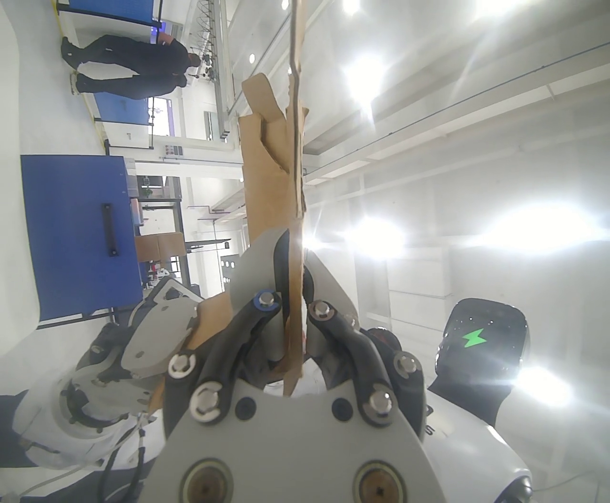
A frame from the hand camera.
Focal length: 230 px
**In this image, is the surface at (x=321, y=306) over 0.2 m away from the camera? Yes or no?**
No

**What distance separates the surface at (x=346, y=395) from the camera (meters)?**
0.064 m

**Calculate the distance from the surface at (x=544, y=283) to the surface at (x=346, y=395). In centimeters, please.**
474.0 cm

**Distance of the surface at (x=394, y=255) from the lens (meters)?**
5.261 m

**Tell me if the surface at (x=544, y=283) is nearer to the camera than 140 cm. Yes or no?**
No

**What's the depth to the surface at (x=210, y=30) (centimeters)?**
503.2 cm

